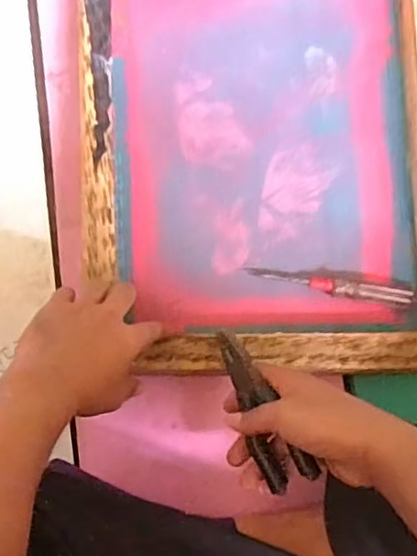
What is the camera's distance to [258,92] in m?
0.714

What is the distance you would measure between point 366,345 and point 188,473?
20.8cm

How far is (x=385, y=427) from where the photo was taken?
44.8cm

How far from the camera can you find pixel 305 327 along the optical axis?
661 millimetres

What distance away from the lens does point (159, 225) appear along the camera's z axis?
25.91 inches

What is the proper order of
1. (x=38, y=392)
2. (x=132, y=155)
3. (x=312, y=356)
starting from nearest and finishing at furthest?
(x=38, y=392) → (x=312, y=356) → (x=132, y=155)

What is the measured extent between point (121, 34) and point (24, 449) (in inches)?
19.34

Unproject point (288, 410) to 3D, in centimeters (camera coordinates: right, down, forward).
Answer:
(6.1, 10.4, 48.3)

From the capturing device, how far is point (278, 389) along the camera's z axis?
519 mm

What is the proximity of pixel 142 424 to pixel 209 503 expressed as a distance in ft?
0.334

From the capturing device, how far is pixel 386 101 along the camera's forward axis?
2.383ft

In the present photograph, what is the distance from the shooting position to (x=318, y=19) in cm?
75.1

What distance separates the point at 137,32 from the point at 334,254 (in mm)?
311

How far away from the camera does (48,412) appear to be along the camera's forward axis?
404 mm

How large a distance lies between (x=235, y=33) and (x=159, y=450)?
44.6 centimetres

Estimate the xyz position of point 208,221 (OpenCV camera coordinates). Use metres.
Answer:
(-0.003, -0.052, 0.666)

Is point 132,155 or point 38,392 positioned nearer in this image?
point 38,392

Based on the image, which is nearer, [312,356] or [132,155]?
[312,356]

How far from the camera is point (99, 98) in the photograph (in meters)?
0.655

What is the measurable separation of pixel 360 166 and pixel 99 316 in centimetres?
34.4

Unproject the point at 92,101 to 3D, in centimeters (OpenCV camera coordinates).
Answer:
(-11.8, -16.8, 65.1)

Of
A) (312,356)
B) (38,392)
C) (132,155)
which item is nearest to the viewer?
(38,392)
